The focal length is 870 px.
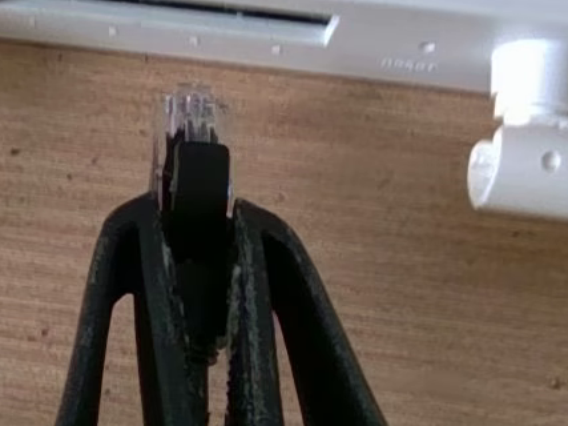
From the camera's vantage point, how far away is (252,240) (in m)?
0.11

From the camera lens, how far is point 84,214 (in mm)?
148

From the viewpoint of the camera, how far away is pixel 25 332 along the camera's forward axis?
0.471 feet

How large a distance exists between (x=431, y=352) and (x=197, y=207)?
0.175ft

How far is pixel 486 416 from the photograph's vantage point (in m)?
0.15

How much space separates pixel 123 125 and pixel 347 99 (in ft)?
0.13

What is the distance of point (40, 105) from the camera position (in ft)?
0.49

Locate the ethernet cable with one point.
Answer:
(196, 172)

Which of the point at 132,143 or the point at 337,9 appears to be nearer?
the point at 337,9

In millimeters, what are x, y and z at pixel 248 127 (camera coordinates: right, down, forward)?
(-7, -15, 154)

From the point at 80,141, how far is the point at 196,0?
0.117 feet

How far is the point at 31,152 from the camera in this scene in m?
0.15

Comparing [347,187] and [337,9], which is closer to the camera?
[337,9]

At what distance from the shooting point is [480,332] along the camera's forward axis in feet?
0.50

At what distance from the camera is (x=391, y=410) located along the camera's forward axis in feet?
0.48

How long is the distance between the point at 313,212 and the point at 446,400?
3.8 cm

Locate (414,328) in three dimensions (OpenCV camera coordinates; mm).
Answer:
(21, 19, 151)
